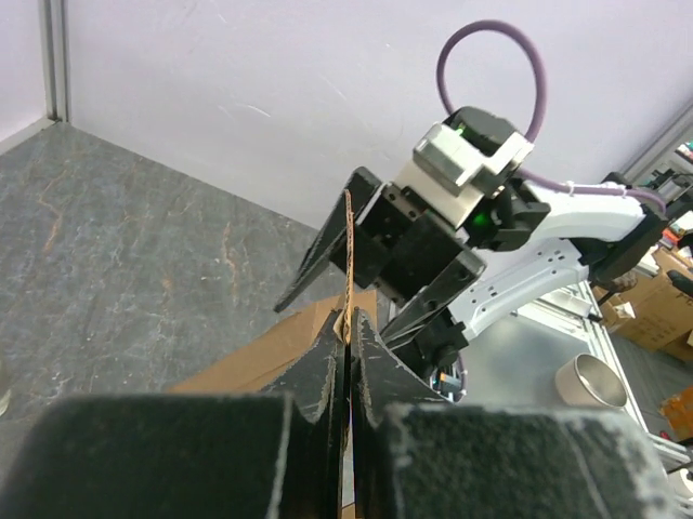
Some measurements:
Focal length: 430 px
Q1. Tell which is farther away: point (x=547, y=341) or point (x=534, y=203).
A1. point (x=547, y=341)

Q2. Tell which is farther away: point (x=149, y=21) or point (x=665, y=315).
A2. point (x=665, y=315)

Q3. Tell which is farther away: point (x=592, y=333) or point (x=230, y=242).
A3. point (x=592, y=333)

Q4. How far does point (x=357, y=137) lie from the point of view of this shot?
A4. 0.794 m

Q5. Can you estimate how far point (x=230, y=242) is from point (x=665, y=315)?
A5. 2.794 m

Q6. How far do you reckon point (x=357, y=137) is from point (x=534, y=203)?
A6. 0.455 m

